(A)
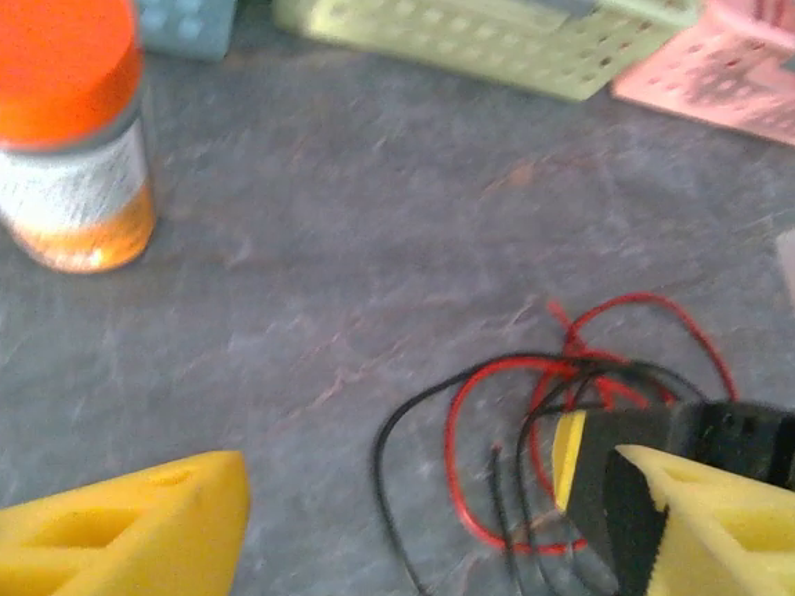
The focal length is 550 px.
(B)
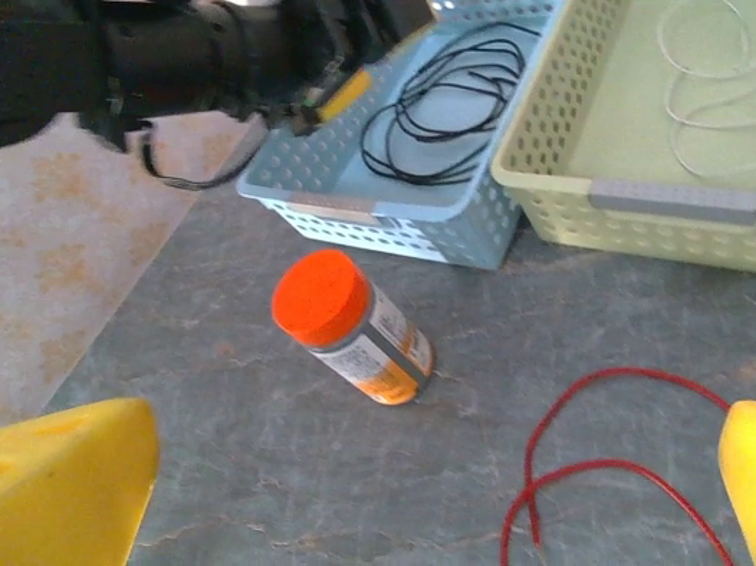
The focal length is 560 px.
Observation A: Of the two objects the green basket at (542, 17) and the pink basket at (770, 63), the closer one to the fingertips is the green basket.
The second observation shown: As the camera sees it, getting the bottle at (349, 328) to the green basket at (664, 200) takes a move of 6.2 in right, 2.6 in up and 0.8 in back.
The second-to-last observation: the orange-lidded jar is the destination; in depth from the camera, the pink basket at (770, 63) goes closer
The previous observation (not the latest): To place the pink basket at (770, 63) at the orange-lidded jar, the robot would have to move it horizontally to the left in the image.
